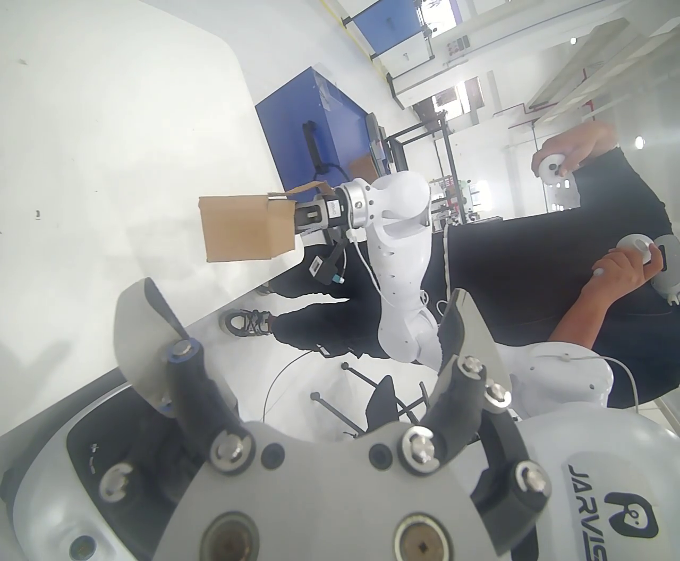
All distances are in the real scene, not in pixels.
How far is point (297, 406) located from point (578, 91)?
7637 millimetres

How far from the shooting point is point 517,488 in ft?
0.199

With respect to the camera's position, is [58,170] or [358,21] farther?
[358,21]

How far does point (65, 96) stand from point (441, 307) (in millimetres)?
768

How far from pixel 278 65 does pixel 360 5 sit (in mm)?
2769

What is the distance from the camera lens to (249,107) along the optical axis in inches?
25.34

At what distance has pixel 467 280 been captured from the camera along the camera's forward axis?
566 millimetres

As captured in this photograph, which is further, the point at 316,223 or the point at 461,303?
the point at 316,223

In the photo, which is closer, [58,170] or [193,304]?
[58,170]

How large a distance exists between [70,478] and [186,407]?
759 millimetres

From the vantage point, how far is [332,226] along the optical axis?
40.3 cm

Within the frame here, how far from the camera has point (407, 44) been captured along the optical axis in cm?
433.8

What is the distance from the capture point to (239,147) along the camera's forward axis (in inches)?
23.33

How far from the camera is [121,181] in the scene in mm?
365

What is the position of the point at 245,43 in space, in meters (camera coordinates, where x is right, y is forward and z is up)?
(-0.619, 1.755, 1.730)

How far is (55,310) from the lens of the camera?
0.918ft

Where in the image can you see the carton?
[245, 228]

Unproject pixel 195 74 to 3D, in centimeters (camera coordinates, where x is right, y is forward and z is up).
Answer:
(-28.6, 51.0, 43.7)
